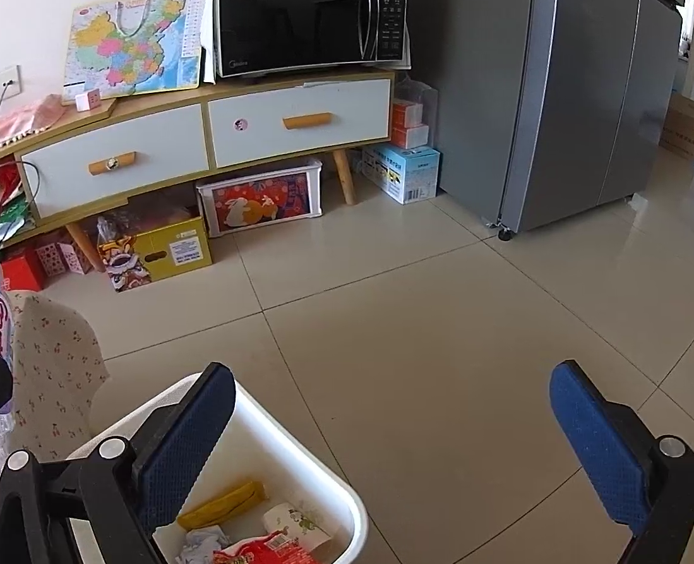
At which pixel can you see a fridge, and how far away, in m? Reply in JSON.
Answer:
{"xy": [572, 36], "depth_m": 0.638}

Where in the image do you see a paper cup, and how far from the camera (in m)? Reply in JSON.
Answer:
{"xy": [293, 526], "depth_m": 0.420}

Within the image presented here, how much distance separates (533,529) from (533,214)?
772 mm

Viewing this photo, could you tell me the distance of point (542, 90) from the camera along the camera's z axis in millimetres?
709

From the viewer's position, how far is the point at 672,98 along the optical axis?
5.490 feet

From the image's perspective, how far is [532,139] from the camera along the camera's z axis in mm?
790

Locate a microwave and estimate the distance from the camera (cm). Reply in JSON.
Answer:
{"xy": [306, 24], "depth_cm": 73.0}

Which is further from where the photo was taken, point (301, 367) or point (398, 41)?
point (398, 41)

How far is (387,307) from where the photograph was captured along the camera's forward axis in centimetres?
82.0

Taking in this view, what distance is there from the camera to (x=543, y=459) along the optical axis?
0.523 meters

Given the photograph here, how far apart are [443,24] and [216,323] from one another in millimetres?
970

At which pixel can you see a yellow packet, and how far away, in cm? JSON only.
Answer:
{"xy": [225, 503], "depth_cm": 44.0}

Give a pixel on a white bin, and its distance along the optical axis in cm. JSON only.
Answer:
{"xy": [331, 484], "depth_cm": 27.0}

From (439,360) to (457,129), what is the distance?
2.202ft

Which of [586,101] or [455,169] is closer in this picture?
[586,101]

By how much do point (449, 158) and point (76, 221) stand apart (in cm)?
106.6

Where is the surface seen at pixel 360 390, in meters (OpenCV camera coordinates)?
(0.021, 0.188, 0.661)

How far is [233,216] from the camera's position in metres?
1.032

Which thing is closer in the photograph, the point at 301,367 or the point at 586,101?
the point at 301,367

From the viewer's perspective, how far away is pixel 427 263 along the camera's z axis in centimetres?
93.6

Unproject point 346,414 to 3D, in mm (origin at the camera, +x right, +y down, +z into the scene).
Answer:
(-5, 220, 622)

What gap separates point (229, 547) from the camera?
0.373 m
